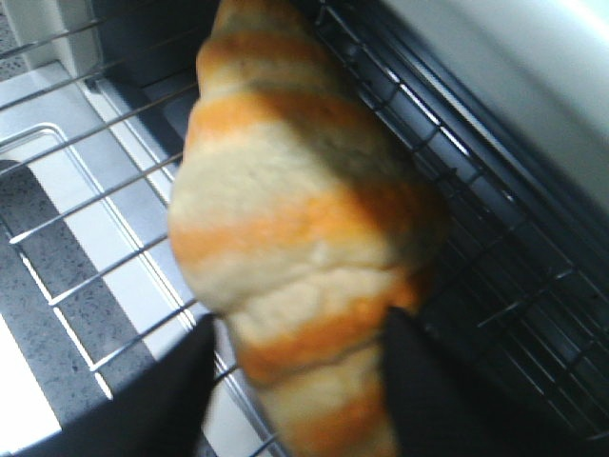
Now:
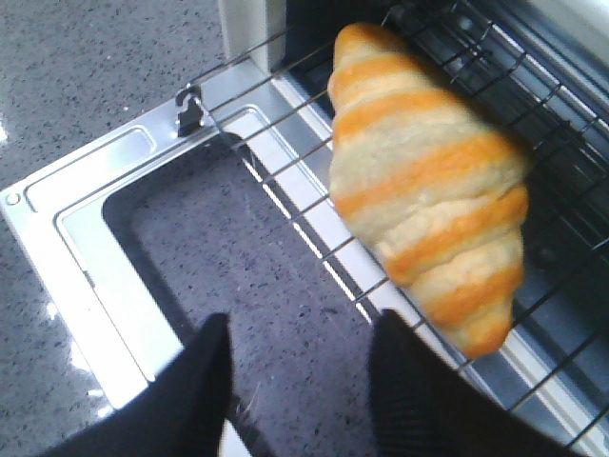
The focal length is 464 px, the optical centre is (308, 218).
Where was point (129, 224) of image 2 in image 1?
out of view
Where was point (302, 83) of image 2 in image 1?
[127, 95]
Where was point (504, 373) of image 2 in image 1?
out of view
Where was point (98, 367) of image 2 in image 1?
out of view
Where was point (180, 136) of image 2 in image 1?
out of view
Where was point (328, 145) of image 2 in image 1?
[153, 180]
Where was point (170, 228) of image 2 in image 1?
out of view
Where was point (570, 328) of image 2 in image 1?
hidden
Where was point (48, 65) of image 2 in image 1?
out of view
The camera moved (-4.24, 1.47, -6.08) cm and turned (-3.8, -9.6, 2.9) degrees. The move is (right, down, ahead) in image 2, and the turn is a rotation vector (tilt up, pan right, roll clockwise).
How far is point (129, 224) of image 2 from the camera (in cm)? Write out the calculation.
Same point in image 1: out of view, so can't triangulate
Depth ≈ 25.9 cm
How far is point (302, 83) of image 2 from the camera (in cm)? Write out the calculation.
Same point in image 1: (127, 95)
Lens distortion: small
With the camera's turn undone = (127, 95) rotated by (3.8, 9.6, -2.9) degrees = (203, 76)
Parallax in x = 203 - 302 = -99 px
Pixels from centre = 203 - 308 = -105 px
Depth = (focal length × move right - pixels from centre × move ahead) / parallax = (464 × (-4.24) - (-105) × (-6.08)) / (-99) = (-1967.36 - 638.4) / (-99) = -2605.76 / (-99) = 26.3 cm
